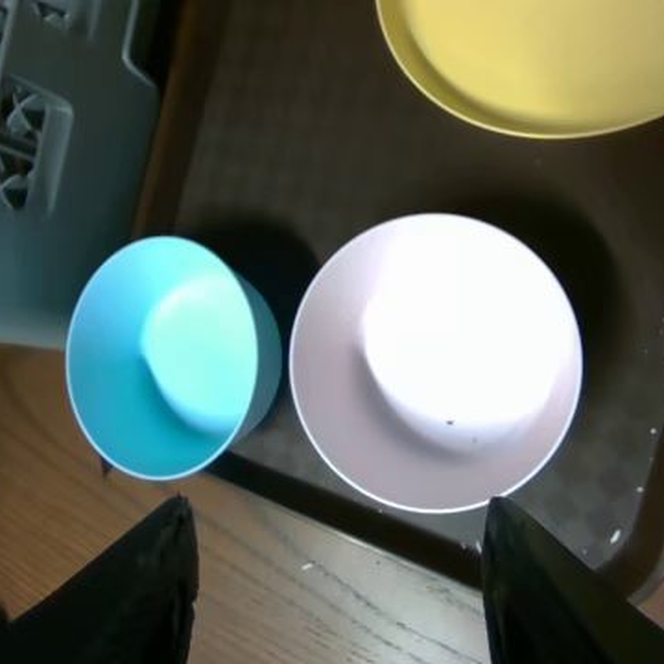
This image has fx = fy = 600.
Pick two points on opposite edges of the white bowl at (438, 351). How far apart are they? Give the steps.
Physical size ≈ 12.0 cm
Edges: (436, 214), (436, 511)
Size in the image = 511 − 214 = 297 px
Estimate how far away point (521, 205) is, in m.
0.274
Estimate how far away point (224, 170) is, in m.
0.342
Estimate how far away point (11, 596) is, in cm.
39.2
